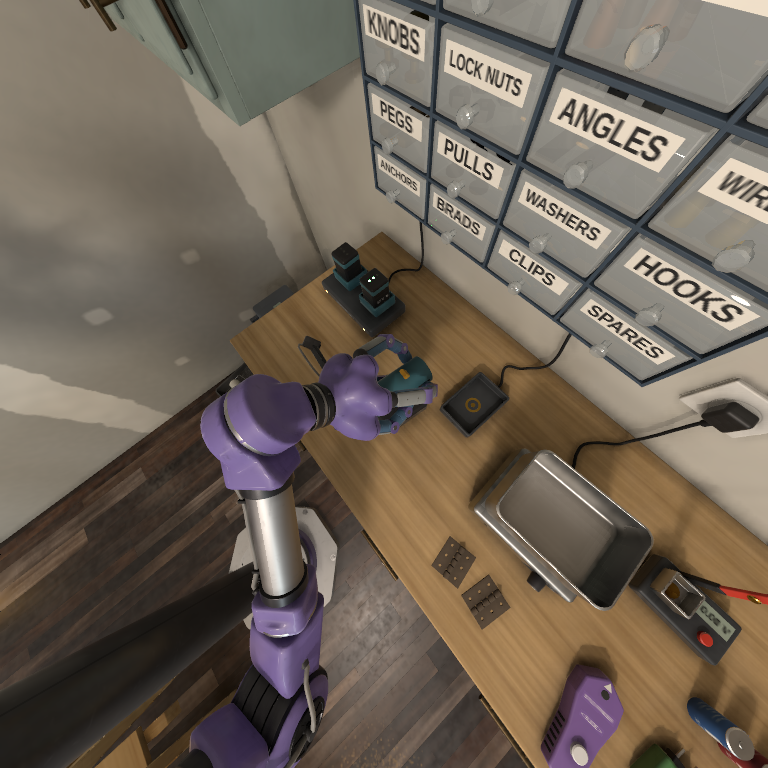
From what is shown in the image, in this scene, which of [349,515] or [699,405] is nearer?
[699,405]

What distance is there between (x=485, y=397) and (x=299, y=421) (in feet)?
1.482

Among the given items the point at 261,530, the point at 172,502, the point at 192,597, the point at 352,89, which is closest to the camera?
the point at 261,530

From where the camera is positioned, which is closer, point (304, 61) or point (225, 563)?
point (304, 61)

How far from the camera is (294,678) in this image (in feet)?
1.100

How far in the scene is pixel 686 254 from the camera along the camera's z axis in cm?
19.7

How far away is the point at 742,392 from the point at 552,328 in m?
0.264

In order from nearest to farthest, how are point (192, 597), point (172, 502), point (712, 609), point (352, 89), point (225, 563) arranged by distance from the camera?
point (712, 609)
point (352, 89)
point (192, 597)
point (225, 563)
point (172, 502)

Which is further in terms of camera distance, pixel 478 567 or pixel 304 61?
pixel 478 567

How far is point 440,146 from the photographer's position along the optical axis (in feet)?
0.974

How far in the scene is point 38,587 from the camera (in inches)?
53.87

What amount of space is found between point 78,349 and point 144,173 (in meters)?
0.719

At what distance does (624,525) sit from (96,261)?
1566mm

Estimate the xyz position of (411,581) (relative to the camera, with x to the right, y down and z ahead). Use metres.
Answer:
(0.052, 0.376, 0.514)

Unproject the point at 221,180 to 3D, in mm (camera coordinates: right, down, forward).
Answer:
(-583, -730, 969)

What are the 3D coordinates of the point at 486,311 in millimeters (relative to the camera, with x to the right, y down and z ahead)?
(258, -183, 681)

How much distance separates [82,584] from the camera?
4.445 ft

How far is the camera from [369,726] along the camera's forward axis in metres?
1.084

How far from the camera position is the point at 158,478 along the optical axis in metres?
1.503

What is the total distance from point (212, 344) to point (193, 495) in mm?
818

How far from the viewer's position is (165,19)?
30.5 centimetres

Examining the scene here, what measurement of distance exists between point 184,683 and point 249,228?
6.546 ft

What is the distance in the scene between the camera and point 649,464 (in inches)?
21.46
